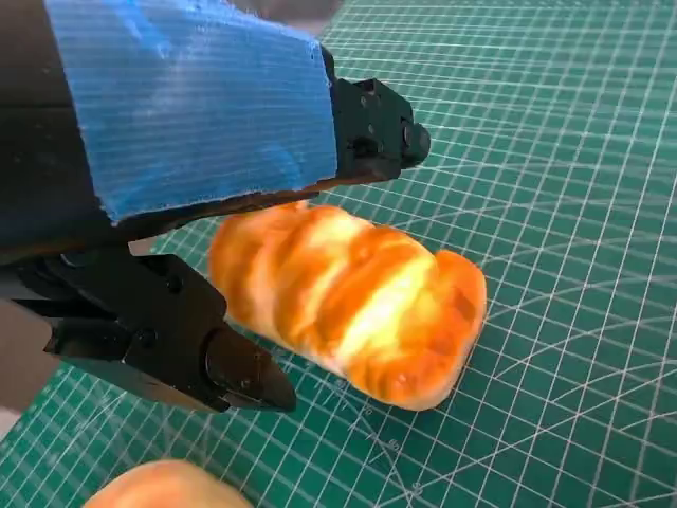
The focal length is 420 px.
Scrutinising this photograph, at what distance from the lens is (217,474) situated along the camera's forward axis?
0.163 meters

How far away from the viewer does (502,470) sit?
0.436 feet

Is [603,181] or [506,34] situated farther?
[506,34]

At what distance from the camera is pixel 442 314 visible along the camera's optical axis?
143 mm

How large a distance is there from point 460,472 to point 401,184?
130 millimetres

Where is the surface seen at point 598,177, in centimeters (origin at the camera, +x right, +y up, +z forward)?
(11.2, 3.4, 17.6)

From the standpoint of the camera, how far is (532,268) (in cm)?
16.4

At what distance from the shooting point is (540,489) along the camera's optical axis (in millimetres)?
127

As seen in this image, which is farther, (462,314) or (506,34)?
(506,34)

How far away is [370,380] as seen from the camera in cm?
13.9

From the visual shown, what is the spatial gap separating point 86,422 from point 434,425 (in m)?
0.162

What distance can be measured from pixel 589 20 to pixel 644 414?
0.681ft

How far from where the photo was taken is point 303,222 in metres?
0.166

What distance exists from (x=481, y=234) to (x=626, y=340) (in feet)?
0.216

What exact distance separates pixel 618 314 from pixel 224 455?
0.518 feet

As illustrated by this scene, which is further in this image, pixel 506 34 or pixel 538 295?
pixel 506 34

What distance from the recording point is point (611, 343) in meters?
0.142

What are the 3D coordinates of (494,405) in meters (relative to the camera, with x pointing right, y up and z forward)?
(0.055, -0.052, 0.143)

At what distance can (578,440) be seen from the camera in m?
0.131

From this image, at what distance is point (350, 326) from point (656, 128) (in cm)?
16.1

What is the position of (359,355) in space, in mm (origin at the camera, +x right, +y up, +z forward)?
(7, -33, 140)
